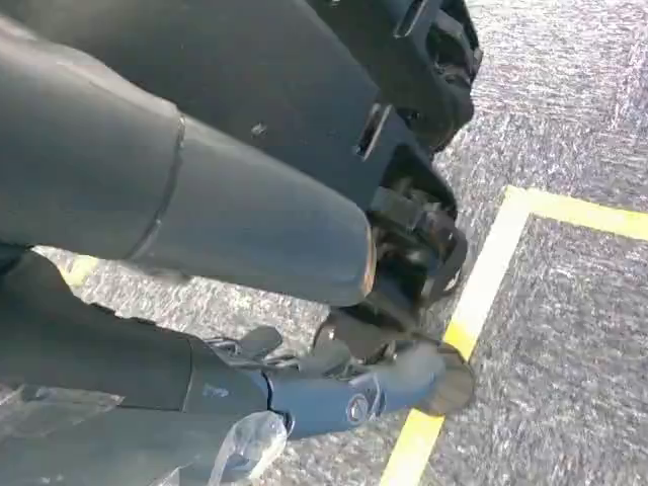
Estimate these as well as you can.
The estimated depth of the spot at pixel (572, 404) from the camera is 59.7 centimeters.
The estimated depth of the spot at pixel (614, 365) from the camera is 60.2 centimeters.
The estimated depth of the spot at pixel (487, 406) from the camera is 62.2 centimeters.
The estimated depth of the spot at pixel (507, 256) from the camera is 69.4 centimeters.
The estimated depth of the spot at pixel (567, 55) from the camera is 80.0 centimeters.
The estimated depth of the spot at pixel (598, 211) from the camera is 68.4 centimeters.
